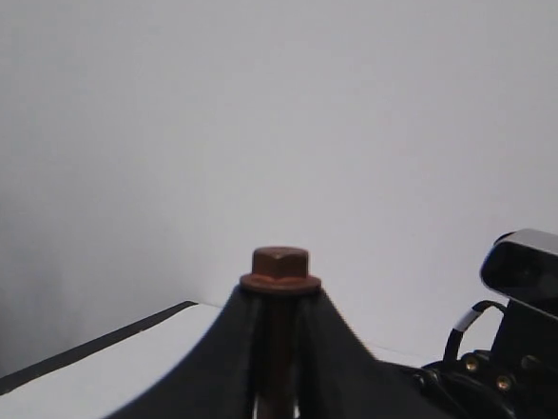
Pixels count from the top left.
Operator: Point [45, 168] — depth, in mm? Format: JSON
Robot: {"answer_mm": 954}
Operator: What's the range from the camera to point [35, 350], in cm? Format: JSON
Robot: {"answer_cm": 110.5}
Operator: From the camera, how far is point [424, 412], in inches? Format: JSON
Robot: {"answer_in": 2.7}
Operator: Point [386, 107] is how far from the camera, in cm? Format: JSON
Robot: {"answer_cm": 63.6}
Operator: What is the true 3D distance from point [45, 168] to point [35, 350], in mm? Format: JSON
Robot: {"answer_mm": 449}
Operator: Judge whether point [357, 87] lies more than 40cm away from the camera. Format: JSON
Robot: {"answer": true}
